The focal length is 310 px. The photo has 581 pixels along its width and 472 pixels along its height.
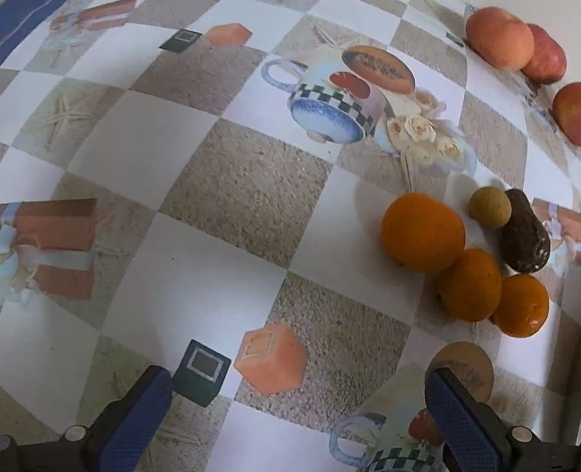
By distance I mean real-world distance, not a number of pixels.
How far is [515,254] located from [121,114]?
23.6cm

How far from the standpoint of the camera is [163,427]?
104 mm

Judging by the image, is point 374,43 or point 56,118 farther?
point 374,43

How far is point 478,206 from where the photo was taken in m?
0.149

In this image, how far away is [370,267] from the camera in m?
0.140

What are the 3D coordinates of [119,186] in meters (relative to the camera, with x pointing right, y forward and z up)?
(-0.084, 0.133, 0.027)

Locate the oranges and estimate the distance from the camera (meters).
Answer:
[424, 231], 0.117 meters

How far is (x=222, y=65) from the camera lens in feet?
0.537

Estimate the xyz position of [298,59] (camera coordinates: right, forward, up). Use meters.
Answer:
(0.005, 0.173, 0.114)

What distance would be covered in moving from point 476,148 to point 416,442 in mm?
185

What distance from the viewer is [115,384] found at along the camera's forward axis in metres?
0.107

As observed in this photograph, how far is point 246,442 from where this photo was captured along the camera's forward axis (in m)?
0.108

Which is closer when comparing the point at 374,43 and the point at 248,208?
the point at 248,208

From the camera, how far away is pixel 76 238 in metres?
0.122

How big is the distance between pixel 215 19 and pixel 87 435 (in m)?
0.241

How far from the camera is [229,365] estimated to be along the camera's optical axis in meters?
0.118

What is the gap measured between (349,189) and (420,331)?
0.257 feet
